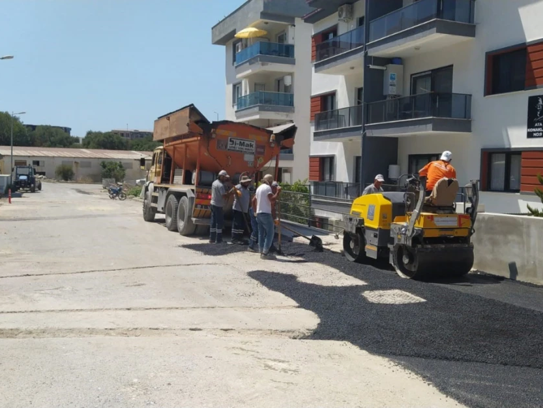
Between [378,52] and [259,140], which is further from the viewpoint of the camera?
[378,52]

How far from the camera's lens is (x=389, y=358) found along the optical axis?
6.17 metres

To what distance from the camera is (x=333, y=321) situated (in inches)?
294

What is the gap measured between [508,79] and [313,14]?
11.8 metres

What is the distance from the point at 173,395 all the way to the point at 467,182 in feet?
52.1

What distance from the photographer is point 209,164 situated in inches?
644

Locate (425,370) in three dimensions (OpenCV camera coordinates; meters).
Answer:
(1.53, 1.64, 5.76)

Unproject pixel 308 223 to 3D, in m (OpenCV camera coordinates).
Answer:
(1.12, 0.60, 17.91)

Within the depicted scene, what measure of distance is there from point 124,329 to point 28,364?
1.46 metres

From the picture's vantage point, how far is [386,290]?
9.10 meters

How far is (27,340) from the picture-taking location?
6507 millimetres

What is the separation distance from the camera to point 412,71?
21916mm

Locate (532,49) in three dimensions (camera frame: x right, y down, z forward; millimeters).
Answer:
(7490, -4440, 16630)

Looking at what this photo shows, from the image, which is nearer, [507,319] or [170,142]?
[507,319]

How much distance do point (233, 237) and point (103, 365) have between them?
884 centimetres

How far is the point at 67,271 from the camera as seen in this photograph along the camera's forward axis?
10.9 metres

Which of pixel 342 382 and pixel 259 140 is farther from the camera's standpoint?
pixel 259 140

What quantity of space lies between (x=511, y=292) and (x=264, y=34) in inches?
1159

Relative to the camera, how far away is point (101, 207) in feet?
95.0

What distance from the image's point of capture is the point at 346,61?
23484 millimetres

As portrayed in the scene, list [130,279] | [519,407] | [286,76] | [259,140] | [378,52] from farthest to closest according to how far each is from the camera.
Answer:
1. [286,76]
2. [378,52]
3. [259,140]
4. [130,279]
5. [519,407]

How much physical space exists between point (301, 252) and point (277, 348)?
6.74 m

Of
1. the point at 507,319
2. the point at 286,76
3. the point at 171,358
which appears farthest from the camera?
the point at 286,76
